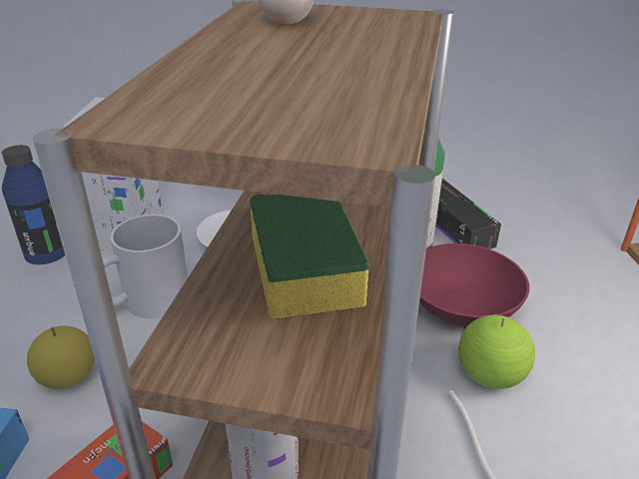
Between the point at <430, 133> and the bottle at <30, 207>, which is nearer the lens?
The point at <430, 133>.
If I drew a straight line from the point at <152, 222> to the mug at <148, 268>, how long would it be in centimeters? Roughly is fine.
7 cm.
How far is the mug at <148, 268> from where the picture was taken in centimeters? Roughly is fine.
63 cm.
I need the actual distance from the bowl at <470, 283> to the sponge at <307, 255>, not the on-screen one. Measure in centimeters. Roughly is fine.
37 cm.
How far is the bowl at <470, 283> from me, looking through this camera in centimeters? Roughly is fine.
71 cm.
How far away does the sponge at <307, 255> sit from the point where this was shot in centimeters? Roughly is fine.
40 cm.
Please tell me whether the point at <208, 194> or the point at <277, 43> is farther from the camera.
The point at <208, 194>.
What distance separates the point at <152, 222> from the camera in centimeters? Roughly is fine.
68 cm.
